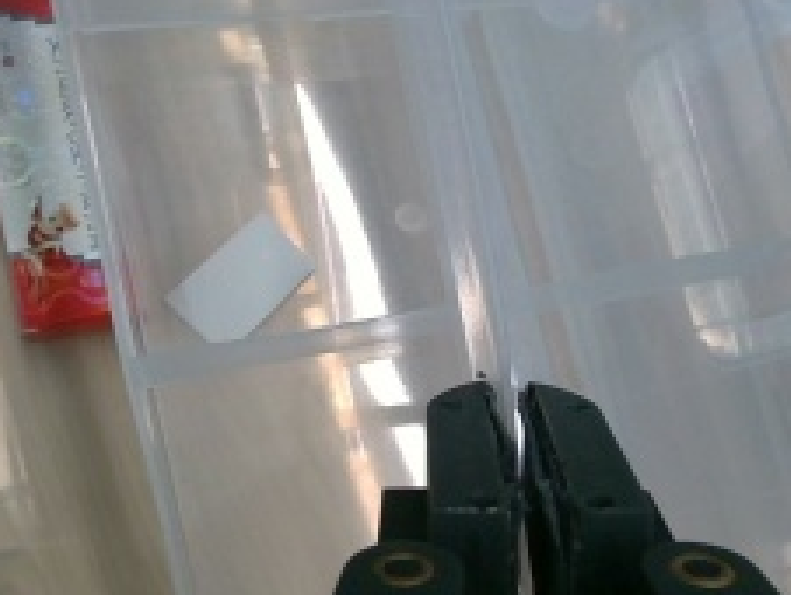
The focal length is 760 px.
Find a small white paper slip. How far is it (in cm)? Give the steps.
Pixel: (246, 278)
Edges: (194, 327), (290, 240)
Apparent size = √((290 - 194)² + (327 - 240)²) = 130 px
Physical size ≈ 5.1 cm
Distance = focal length × physical size / apparent size = 760 × 5.1 / 130 = 29.8 cm
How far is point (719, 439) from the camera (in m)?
0.32
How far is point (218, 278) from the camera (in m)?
0.29
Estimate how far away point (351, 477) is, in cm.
28.7
